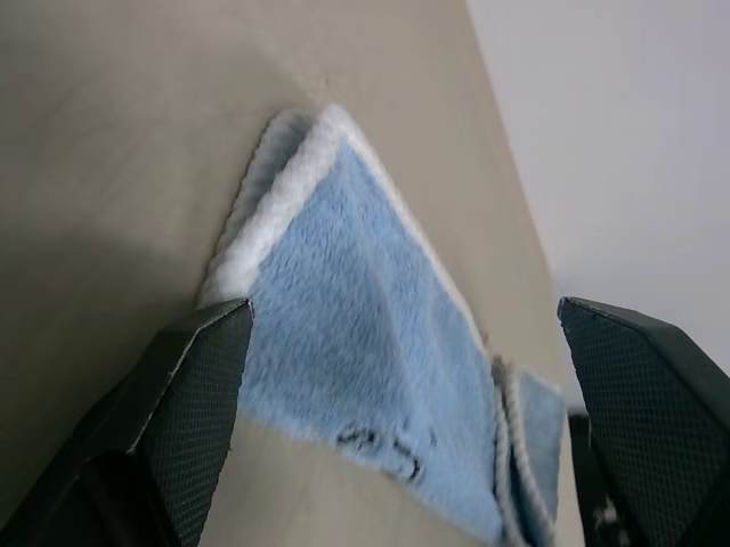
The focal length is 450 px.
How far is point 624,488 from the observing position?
0.078 m

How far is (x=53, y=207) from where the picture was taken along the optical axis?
74 millimetres

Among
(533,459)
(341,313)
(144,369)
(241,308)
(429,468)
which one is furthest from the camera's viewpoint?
(533,459)

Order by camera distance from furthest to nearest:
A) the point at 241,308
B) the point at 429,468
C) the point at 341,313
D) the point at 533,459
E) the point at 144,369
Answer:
1. the point at 533,459
2. the point at 429,468
3. the point at 341,313
4. the point at 241,308
5. the point at 144,369

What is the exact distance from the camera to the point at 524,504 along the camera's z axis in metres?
0.250

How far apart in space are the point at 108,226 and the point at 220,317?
0.027 m

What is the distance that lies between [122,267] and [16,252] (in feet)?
0.055

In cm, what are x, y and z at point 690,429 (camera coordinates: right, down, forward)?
(4.5, 2.1, 6.2)

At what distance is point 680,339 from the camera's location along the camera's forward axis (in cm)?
7.2

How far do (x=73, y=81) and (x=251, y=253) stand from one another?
47 millimetres

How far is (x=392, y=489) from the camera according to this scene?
0.154 metres

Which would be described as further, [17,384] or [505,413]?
[505,413]

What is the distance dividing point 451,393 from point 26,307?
0.556ft

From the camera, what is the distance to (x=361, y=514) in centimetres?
13.4

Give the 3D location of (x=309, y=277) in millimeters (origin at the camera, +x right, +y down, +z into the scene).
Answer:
(-14, 1, 113)

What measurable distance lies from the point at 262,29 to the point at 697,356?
13.8cm

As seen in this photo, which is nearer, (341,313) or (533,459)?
(341,313)

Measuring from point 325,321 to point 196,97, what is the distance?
6.3 cm

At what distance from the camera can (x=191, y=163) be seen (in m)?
0.101

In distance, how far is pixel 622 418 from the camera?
78 millimetres

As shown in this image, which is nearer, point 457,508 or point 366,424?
point 366,424

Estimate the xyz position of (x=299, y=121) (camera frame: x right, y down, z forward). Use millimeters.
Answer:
(-20, -46, 135)

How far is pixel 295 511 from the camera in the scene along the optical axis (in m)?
0.110
